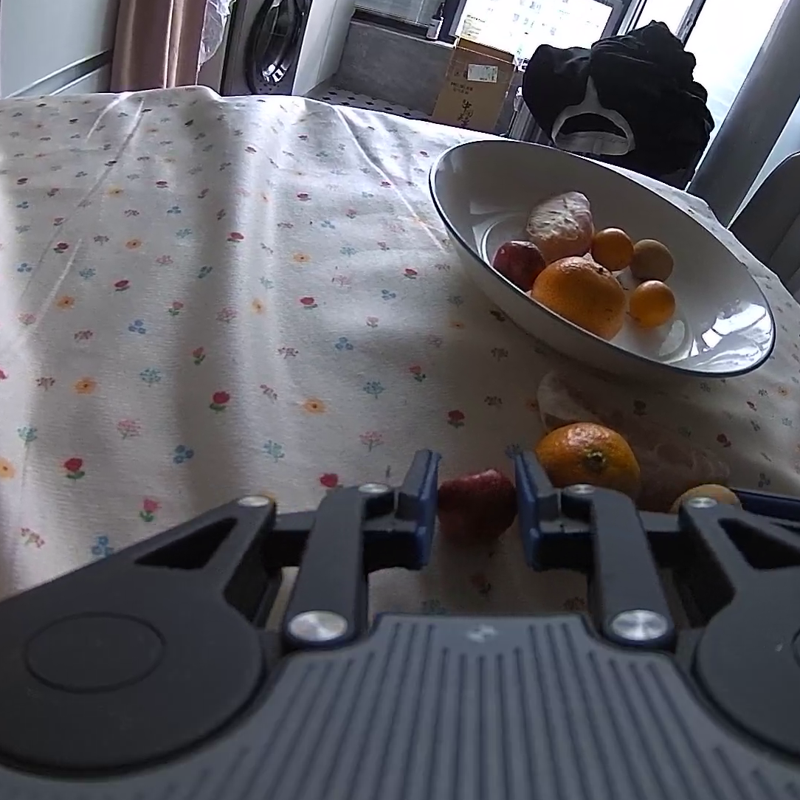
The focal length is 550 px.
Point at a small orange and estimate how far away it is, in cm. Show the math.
Pixel: (574, 454)
Edge pixels: (534, 449), (637, 464)
Apparent size = √((637 − 534)² + (464 − 449)²) = 104 px
Real size ≈ 3.4 cm
Depth = focal length × real size / apparent size = 550 × 3.4 / 104 = 18.0 cm
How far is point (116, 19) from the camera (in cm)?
73.8
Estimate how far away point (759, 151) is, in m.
1.127
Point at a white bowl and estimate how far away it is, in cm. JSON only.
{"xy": [488, 184], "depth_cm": 31.1}
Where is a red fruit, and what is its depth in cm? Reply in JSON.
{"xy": [476, 507], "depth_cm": 13.8}
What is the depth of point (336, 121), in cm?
36.4
